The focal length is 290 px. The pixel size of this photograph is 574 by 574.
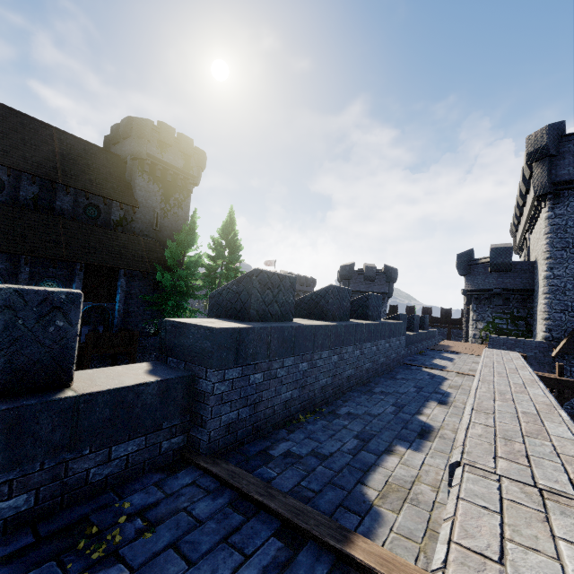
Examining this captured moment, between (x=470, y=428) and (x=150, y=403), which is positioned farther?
(x=150, y=403)

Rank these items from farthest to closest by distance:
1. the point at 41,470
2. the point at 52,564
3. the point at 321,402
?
1. the point at 321,402
2. the point at 41,470
3. the point at 52,564

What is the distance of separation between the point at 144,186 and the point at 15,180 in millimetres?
9443

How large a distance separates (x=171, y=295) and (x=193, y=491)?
2139cm

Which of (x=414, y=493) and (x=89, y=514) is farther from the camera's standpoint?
(x=414, y=493)

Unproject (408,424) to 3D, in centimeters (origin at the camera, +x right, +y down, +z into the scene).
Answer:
(226, 256, 533)

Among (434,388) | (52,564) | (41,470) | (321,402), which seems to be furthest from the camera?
(434,388)

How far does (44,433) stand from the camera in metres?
2.53

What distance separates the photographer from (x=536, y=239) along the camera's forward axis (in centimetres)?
2027

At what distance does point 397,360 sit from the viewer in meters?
10.8

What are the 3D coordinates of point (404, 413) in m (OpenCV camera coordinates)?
(2.41, 2.61, 5.91)

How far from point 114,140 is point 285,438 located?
3461 cm

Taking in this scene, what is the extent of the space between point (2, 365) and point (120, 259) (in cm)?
2346

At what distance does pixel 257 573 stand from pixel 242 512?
2.05ft

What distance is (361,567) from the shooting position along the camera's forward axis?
226cm

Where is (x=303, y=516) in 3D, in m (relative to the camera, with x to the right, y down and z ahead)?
(0.16, 2.16, 2.70)

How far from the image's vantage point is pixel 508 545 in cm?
133

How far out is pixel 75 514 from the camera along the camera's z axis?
8.55 feet

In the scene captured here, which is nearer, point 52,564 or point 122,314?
point 52,564

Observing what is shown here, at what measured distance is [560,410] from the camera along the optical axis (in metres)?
3.46

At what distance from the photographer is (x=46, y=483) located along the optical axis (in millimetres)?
2559

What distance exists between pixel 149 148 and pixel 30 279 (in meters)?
15.7

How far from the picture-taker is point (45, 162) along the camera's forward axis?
71.5ft
